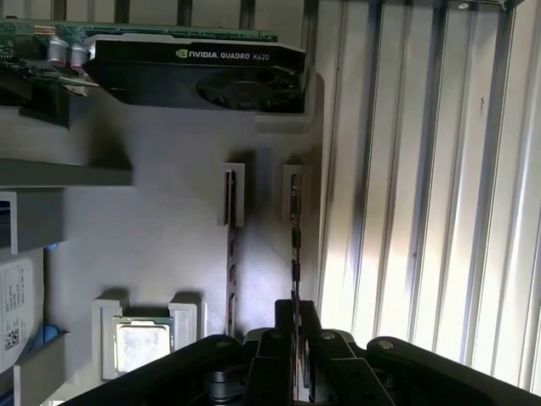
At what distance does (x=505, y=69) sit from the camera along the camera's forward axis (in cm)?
20.4

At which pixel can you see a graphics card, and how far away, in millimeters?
(196, 70), 135 millimeters

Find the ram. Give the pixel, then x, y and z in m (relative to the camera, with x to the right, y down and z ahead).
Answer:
(294, 229), at (0.015, 0.016, 0.202)

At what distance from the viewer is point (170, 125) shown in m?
0.204

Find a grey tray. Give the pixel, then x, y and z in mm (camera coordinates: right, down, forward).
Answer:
[170,186], at (-61, -10, 206)

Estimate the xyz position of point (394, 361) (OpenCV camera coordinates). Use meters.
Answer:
(0.036, 0.046, 0.097)

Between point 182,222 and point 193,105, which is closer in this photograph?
point 193,105

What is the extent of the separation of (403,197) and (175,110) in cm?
15.0

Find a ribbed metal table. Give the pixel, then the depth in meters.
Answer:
(424, 212), 0.211 meters

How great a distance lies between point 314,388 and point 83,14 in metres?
0.240

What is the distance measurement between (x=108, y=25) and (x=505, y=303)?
0.880ft

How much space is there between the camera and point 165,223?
0.208 metres

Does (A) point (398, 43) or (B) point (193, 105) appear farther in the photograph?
(A) point (398, 43)

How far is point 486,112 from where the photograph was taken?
0.206 metres

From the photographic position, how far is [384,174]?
209 mm

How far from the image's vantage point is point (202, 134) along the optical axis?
0.669 feet

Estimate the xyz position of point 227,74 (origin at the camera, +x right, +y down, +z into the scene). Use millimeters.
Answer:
(-18, -53, 138)

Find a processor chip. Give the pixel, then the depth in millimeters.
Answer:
(145, 343), 202 millimeters

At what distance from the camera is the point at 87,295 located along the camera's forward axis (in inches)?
8.34

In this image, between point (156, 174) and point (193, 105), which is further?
point (156, 174)

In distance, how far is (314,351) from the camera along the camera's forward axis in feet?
0.359

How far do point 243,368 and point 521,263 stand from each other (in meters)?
0.203
